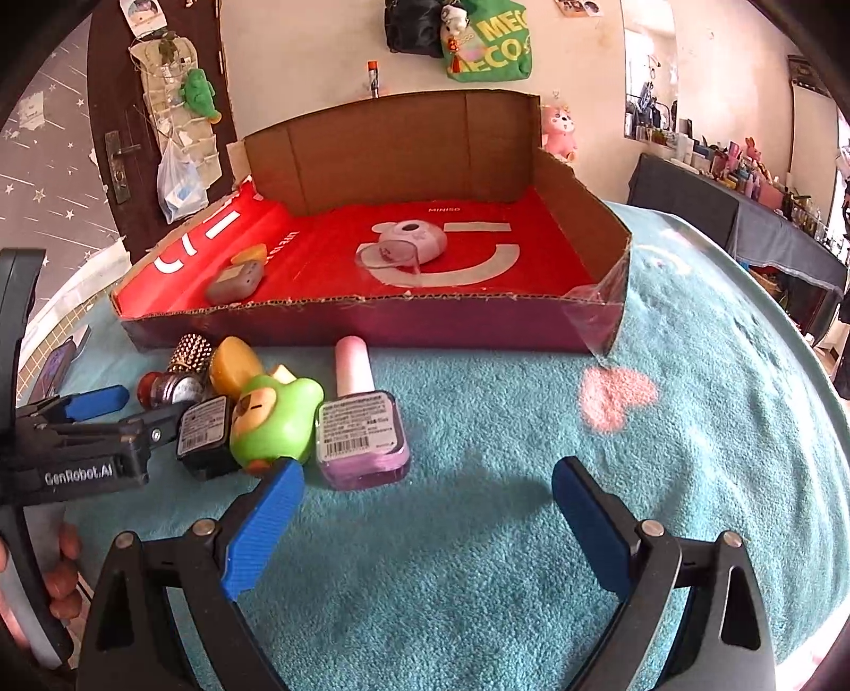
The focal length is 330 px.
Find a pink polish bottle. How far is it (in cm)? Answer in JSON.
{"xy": [361, 445], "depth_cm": 11.4}
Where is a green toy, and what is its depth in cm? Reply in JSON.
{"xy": [275, 411], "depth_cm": 11.3}
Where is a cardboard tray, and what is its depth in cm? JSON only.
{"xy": [461, 161], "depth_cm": 30.9}
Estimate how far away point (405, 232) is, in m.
0.230
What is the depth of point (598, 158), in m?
1.060
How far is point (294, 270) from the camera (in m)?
0.252
